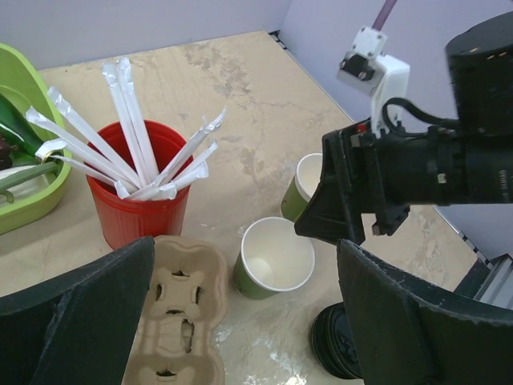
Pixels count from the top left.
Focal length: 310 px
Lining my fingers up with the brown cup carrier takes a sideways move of 0.076 m left.
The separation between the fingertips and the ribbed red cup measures 0.219 m.
